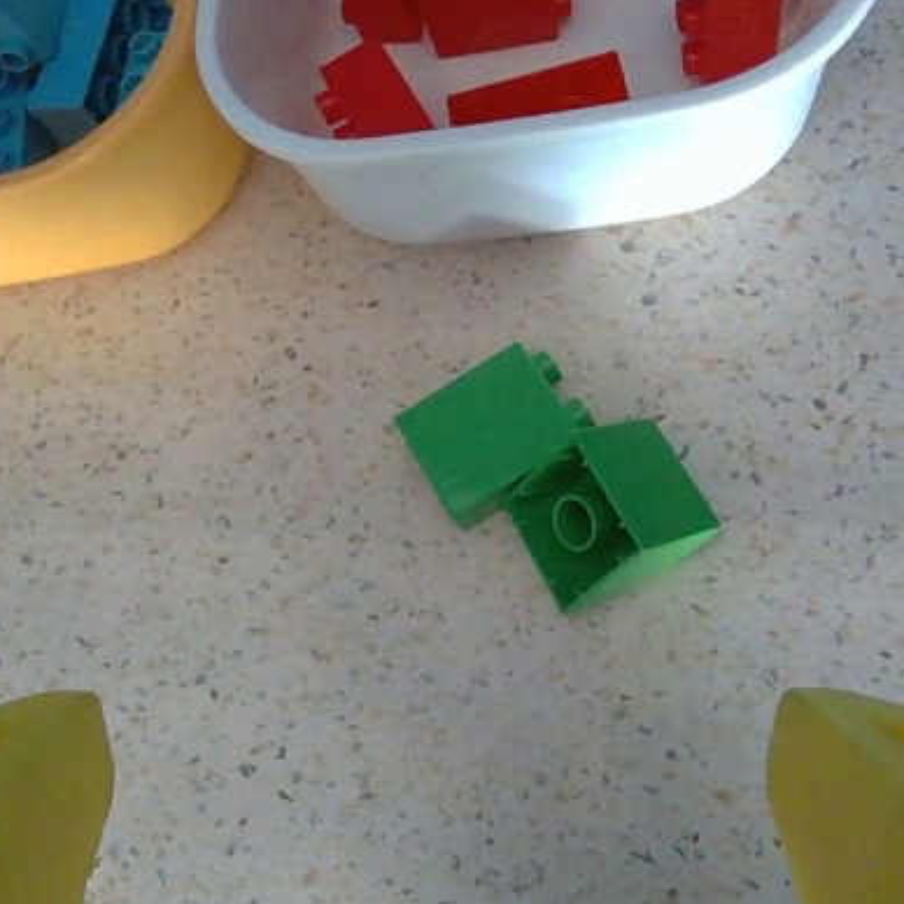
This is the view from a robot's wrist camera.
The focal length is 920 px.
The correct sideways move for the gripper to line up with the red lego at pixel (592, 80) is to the right.
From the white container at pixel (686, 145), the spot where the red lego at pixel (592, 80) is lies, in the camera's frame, 0.5 in left, 1.1 in up and 1.5 in forward.
